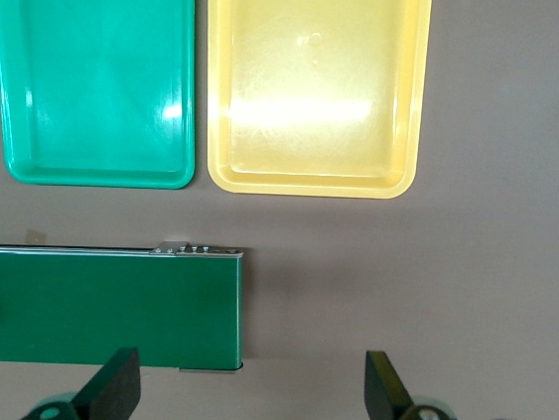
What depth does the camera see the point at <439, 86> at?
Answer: 49.6 centimetres
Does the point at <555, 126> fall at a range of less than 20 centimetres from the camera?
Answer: no
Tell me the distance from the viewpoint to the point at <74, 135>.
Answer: 52.3 centimetres
